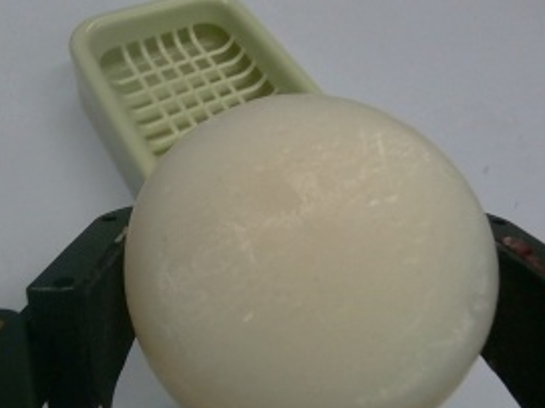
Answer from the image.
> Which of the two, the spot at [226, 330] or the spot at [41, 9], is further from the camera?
The spot at [41, 9].
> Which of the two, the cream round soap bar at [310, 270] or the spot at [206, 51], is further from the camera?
The spot at [206, 51].
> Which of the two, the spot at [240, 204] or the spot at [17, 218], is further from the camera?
The spot at [17, 218].
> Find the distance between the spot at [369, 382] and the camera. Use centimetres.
6.3 cm.
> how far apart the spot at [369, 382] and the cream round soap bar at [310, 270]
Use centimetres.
1.8 cm.
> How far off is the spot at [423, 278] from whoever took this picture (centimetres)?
6.9 cm.
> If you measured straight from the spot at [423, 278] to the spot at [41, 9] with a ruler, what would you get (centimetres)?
25.2 cm.
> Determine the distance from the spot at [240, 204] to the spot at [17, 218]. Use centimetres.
13.9 cm.
